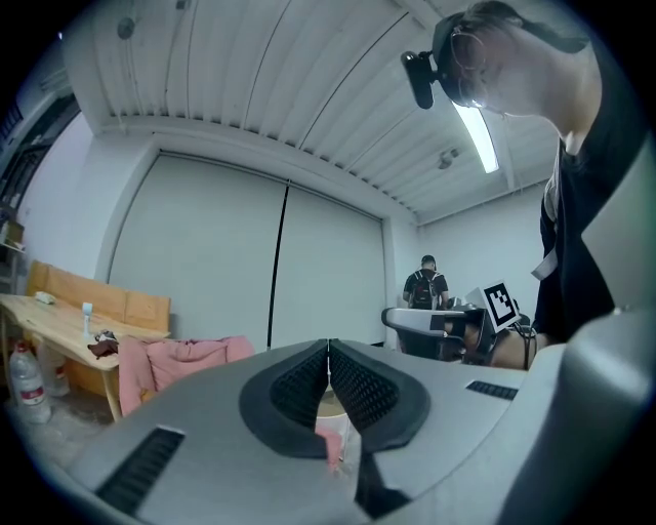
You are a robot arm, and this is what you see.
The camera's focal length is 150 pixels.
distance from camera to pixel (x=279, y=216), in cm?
I'd say 174.7 cm.
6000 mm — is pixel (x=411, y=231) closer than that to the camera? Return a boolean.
True
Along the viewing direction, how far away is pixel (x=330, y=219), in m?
Depth: 2.102 m.
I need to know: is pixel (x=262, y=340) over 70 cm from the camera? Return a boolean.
True
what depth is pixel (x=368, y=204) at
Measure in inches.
Its depth is about 91.2 in.
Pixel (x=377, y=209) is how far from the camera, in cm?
About 241.9 cm from the camera.
